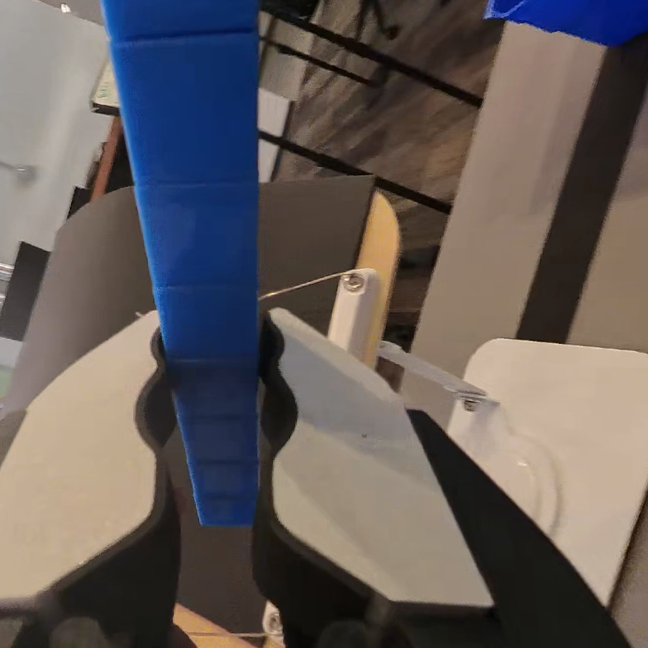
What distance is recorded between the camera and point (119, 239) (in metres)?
0.409

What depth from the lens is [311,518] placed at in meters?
0.072

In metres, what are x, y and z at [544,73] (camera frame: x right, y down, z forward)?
(0.179, -0.214, 0.517)

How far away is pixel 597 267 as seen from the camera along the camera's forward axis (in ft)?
1.308

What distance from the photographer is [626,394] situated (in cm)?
34.3

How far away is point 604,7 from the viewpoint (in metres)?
0.404

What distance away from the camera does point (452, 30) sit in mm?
2455

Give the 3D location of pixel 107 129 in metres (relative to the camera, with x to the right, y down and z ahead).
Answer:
(-1.894, -1.647, 4.169)

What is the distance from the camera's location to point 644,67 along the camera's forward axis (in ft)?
1.383

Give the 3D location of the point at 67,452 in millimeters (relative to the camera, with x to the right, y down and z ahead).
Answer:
(-42, 21, 75)

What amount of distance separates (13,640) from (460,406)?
0.439 metres

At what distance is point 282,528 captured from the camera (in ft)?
0.228

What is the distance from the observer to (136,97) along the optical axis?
0.235ft
